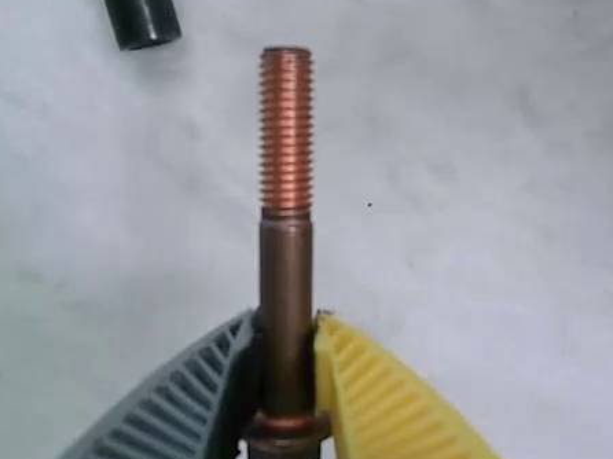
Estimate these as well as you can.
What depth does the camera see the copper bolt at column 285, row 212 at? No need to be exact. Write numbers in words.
four inches
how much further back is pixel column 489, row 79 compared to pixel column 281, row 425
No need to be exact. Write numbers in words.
two inches
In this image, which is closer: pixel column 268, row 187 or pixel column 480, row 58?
pixel column 268, row 187
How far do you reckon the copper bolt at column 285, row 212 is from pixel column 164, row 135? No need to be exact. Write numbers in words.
four inches
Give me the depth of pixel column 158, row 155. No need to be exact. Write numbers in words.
eight inches
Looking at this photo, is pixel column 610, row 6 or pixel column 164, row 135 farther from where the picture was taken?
pixel column 164, row 135
